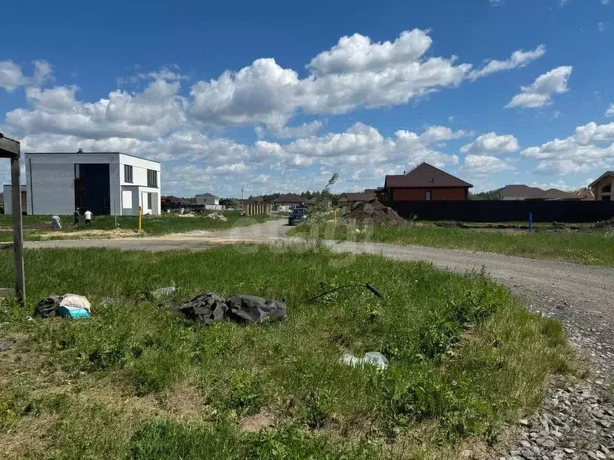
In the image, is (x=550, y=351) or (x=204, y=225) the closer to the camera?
(x=550, y=351)

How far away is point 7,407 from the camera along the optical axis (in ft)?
10.3

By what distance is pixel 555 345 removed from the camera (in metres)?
5.04

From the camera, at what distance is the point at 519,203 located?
1514 inches

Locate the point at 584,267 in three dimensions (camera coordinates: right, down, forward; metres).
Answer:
(7.35, 1.00, 11.47)

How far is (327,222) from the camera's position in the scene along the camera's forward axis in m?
12.2

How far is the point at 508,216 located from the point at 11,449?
135 ft

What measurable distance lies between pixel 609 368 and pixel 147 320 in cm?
537

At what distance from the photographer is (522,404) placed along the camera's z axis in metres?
3.59

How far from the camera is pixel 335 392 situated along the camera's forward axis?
3.55 m

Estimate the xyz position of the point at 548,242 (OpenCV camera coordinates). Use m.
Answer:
(9.30, 0.49, 16.67)

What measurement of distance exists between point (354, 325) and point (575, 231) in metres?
26.4

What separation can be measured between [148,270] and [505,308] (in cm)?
620

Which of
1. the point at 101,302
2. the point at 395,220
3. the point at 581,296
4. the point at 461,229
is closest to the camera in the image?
the point at 101,302

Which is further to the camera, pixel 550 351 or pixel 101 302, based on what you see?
pixel 101 302

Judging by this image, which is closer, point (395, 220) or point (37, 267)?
point (37, 267)

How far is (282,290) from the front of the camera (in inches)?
275

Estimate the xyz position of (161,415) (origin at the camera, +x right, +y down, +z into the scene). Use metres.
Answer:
(-1.09, 1.39, 3.19)

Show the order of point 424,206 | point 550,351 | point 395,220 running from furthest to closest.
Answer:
point 424,206
point 395,220
point 550,351

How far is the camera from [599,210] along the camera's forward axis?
123ft

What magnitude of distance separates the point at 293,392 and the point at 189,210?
6782cm

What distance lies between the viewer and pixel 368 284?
6.61 m

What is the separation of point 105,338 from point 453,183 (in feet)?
159
